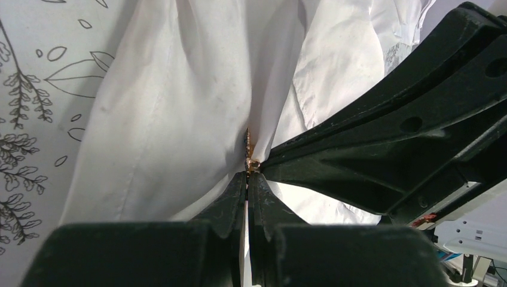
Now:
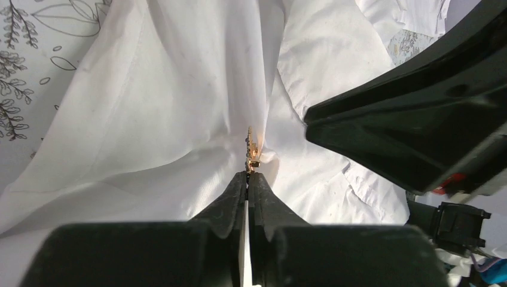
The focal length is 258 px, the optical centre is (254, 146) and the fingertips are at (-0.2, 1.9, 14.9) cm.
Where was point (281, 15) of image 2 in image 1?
[302, 29]
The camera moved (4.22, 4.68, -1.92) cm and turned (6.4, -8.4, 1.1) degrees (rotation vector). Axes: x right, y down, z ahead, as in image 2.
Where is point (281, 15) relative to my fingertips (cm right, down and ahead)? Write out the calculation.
Same point in image 1: (302, 29)
Lens distortion: small
Without the rotation = (302, 29) rotated by (-6.4, 8.4, -1.1) degrees = (337, 57)
Shift in x = 337 − 281 = 56 px
Pixels from centre = 337 − 254 = 83 px
Depth = (focal length × move right − pixels from centre × move ahead) ÷ shift = (258 × 4.22 − 83 × (-1.92)) ÷ 56 = (1088.76 − (-159.36)) ÷ 56 = 1248.12 ÷ 56 = 22.3 cm
Right of the camera = (x − centre x) × depth ÷ focal length = (281 − 254) × 22.3 ÷ 258 = 2.3 cm
Down from the camera = (y − centre y) × depth ÷ focal length = (15 − 146) × 22.3 ÷ 258 = -11.3 cm
From the fingertips = (right, down, depth) − fingertips = (2.3, -11.3, 22.3) − (-0.2, 1.9, 14.9) = (2.5, -13.2, 7.4) cm
Between the fingers? no
